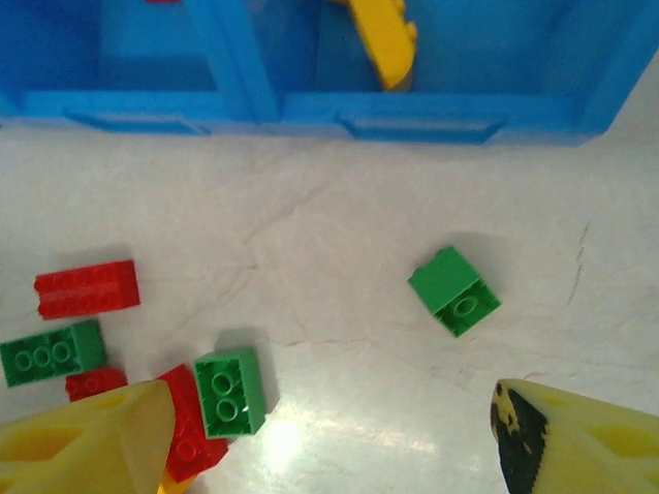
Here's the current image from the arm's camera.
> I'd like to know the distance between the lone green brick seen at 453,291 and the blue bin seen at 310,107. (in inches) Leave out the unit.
4.5
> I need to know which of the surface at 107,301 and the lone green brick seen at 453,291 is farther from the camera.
surface at 107,301
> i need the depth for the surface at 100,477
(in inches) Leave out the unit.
2.6
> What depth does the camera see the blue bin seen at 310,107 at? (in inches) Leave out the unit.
7.5
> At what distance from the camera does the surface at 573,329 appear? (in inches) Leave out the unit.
8.7
